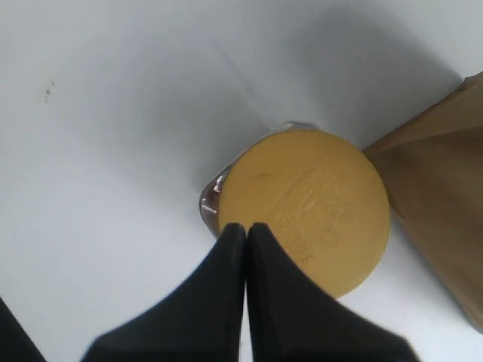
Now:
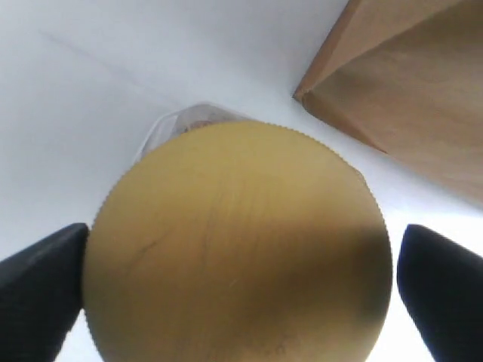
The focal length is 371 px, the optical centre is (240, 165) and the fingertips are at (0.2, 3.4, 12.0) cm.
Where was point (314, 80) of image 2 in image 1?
[376, 150]
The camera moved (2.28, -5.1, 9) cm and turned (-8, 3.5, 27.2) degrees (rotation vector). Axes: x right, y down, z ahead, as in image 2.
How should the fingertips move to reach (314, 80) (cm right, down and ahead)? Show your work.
Same point in image 1: (376, 150)
Lens distortion: small
Corrected for the turn = (376, 150) rotated by (8, -3.5, -27.2) degrees = (321, 44)
Disparity in y = 44 - 80 = -36 px
Pixels from centre = 44 - 165 = -121 px
Depth = (focal length × move down - pixels from centre × move ahead) / disparity = (371 × (-5.1) - (-121) × 9) / (-36) = (-1892.1 - (-1089)) / (-36) = -803.1 / (-36) = 22.3 cm
Right of the camera = (x - centre x) × depth / focal length = (314 - 240) × 22.3 / 371 = 4.4 cm
Down from the camera = (y - centre y) × depth / focal length = (80 - 165) × 22.3 / 371 = -5.1 cm
From the fingertips = (right, down, depth) - fingertips = (4.4, -5.1, 22.3) - (0.2, 3.4, 12.0) = (4.2, -8.5, 10.3) cm
Between the fingers? no
